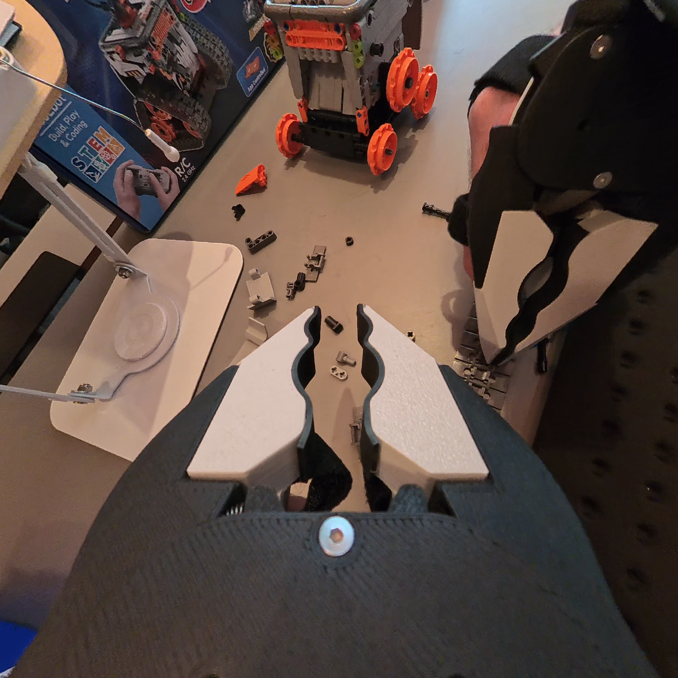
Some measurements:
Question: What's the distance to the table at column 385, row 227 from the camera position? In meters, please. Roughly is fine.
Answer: 0.27 meters.

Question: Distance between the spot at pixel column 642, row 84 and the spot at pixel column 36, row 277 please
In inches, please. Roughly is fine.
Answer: 23 inches.

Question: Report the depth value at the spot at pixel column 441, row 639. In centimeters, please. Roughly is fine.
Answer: 4 centimeters.

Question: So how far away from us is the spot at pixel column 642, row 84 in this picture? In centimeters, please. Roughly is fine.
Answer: 10 centimeters.

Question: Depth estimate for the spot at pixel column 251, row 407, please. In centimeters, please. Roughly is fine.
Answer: 8 centimeters.

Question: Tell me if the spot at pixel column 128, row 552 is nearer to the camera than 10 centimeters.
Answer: Yes.

